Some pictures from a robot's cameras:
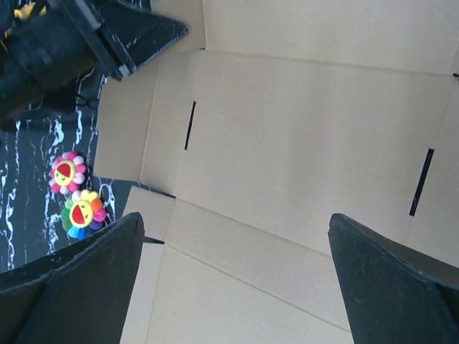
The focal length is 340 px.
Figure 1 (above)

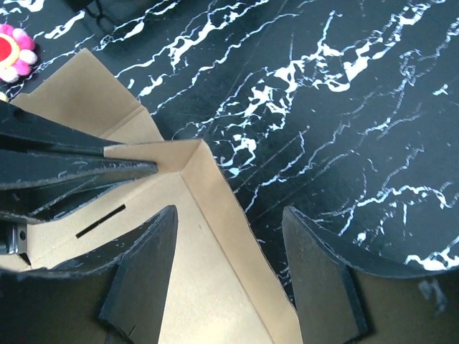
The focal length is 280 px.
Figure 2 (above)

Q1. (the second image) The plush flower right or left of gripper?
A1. Left

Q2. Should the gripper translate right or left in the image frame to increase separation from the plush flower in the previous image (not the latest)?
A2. Right

